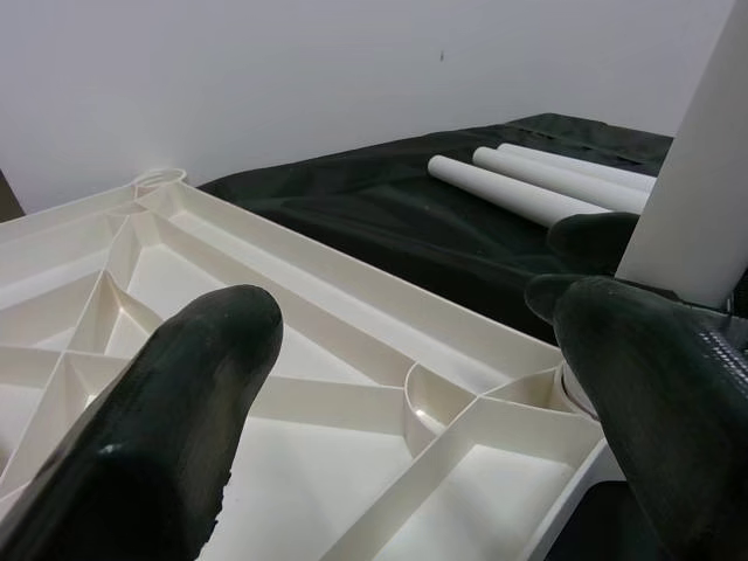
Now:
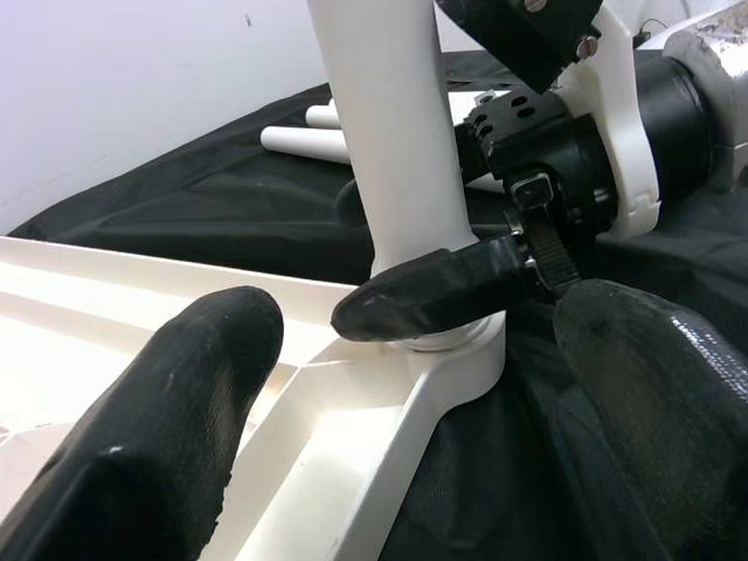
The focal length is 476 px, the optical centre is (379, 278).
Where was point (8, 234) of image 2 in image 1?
[198, 189]
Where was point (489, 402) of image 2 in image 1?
hidden
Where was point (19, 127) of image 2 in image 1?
[237, 104]
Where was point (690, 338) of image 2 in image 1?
on the gripper
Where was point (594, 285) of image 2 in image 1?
on the gripper
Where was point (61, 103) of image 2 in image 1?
[274, 92]
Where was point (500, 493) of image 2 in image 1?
out of view
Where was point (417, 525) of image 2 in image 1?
out of view
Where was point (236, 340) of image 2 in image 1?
on the gripper
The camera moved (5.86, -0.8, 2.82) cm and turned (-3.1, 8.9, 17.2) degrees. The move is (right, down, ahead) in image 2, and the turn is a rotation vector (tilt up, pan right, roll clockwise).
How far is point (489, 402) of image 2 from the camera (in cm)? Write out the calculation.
In image 1: hidden, so can't triangulate
Depth by eye ≈ 20.0 cm
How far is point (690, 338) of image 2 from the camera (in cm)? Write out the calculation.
In image 1: it moves with the camera, so can't triangulate
Depth by eye ≈ 6.6 cm
